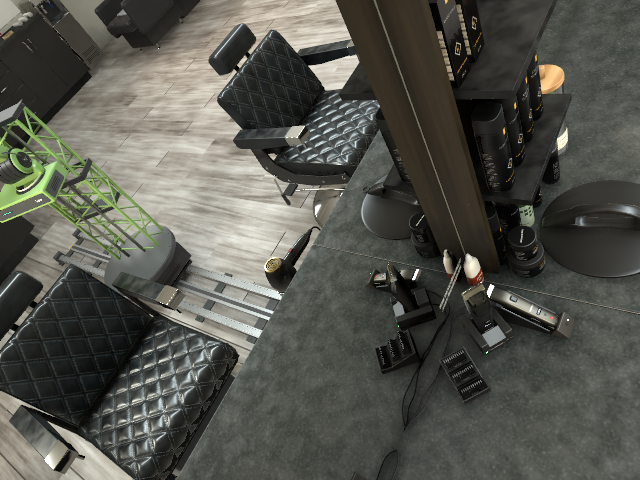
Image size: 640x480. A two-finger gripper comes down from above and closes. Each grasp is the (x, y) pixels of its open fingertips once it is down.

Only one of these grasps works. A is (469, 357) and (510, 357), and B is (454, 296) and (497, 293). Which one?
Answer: B

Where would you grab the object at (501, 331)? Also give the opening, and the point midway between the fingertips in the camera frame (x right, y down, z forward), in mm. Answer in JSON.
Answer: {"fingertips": [[459, 304], [488, 286]], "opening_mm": 67, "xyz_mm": [308, 111, 972]}

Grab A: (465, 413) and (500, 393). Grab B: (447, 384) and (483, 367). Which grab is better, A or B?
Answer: B

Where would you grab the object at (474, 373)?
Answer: [[446, 379], [476, 360]]

